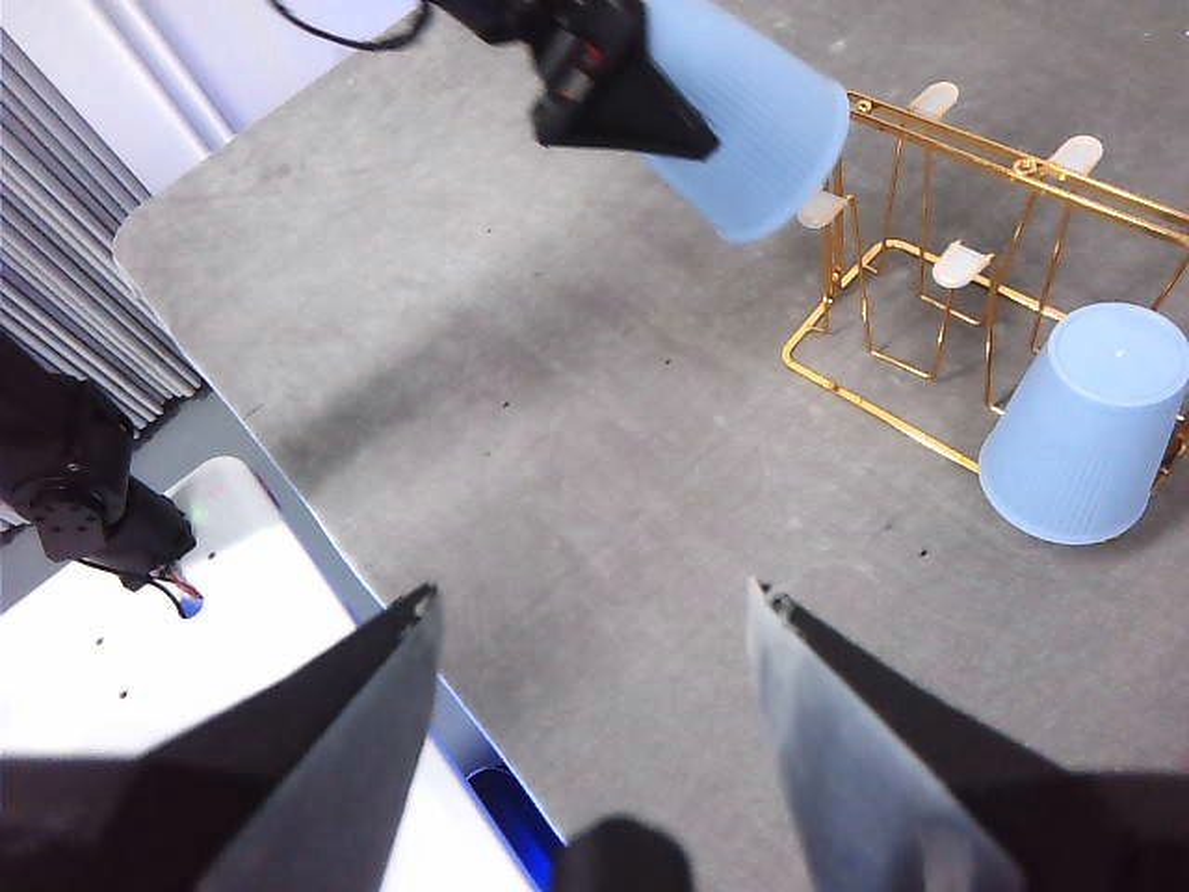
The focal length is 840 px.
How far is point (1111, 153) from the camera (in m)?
0.599
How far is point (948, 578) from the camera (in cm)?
47.5
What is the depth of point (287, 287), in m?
0.719
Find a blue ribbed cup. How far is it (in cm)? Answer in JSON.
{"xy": [1071, 456], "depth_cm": 38.2}
